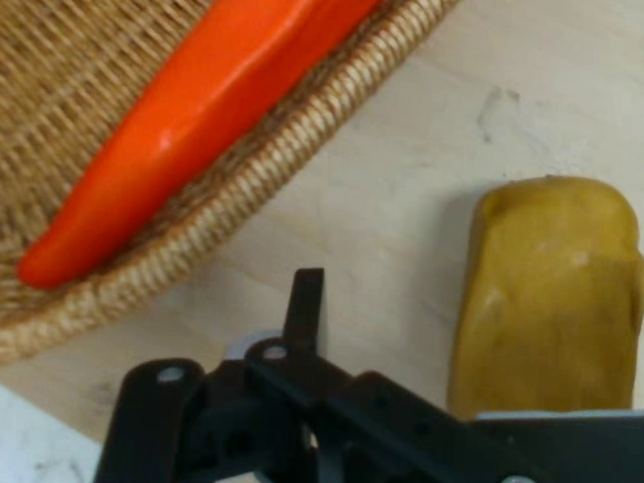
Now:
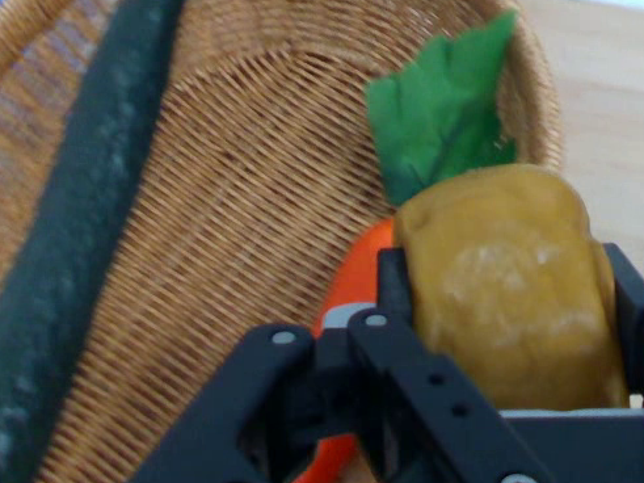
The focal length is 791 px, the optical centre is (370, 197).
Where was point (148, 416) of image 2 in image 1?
[32, 55]
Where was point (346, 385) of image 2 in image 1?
moved
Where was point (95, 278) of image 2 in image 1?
out of view
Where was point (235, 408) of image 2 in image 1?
on the gripper
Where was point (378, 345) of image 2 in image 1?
on the gripper
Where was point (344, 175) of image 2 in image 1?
out of view
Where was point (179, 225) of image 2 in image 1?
out of view
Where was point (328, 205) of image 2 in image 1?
out of view
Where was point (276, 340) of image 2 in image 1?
on the gripper
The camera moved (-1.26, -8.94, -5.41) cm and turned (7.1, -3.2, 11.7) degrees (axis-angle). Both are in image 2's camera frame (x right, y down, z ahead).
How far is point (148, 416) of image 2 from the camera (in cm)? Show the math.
In image 1: (32, 55)
Lens distortion: small
With the camera's turn undone = (32, 55) rotated by (-7.1, 3.2, -11.7) degrees = (74, 220)
Parallax in y = 220 - 416 = -196 px
Pixels from centre = 220 - 197 = 23 px
Depth = (focal length × move down - pixels from centre × move ahead) / parallax = (791 × (-8.94) - 23 × (-5.41)) / (-196) = (-7071.54 - (-124.43)) / (-196) = -6947.11 / (-196) = 35.4 cm
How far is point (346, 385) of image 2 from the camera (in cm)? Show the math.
In image 1: it moved, so can't triangulate
Depth by eye ≈ 14.1 cm
